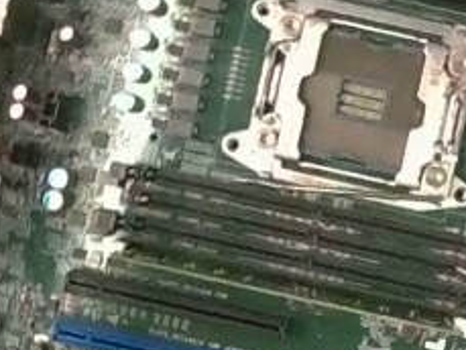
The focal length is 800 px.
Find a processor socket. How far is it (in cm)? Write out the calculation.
Location: (365, 90)
Edges: (260, 82), (465, 124)
Size in pixels = sqrt((465 - 260)**2 + (124 - 82)**2) = 209 px
Actual size ~ 8.4 cm
Depth = focal length * actual size / size in pixels = 800 * 8.4 / 209 = 32.2 cm
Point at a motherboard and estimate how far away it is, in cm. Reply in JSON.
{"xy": [324, 153], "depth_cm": 32.4}
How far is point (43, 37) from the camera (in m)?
0.33
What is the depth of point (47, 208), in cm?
32.0
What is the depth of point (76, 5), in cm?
32.8
